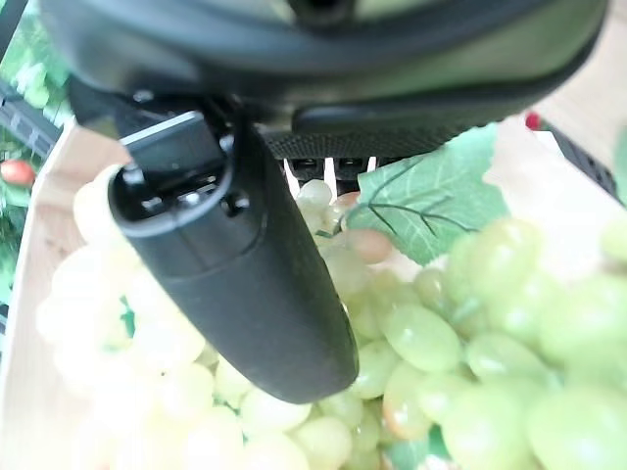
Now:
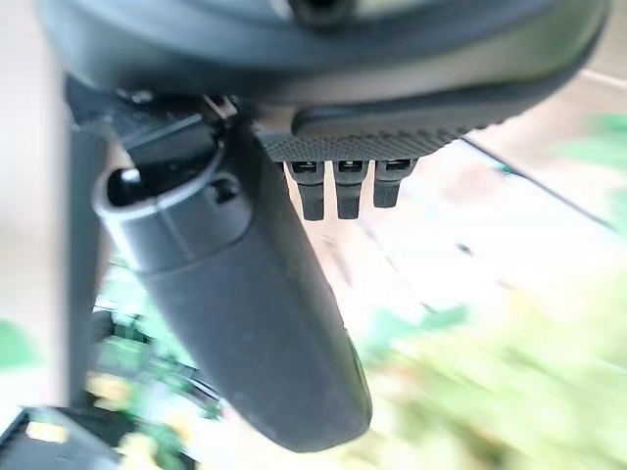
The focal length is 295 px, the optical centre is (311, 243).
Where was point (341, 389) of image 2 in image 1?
moved
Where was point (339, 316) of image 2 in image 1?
moved
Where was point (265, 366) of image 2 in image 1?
moved
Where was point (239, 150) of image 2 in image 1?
on the gripper
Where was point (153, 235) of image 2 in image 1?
moved
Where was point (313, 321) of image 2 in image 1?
on the gripper
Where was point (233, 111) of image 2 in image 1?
on the gripper
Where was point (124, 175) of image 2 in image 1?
on the gripper
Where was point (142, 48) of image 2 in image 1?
on the gripper
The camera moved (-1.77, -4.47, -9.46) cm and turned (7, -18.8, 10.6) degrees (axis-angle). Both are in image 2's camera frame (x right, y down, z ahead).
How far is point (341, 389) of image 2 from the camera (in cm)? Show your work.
Match in image 1: it moved, so can't triangulate
Depth: about 8.2 cm
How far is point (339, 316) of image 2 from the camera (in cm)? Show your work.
Match in image 1: it moved, so can't triangulate
Depth: about 8.2 cm
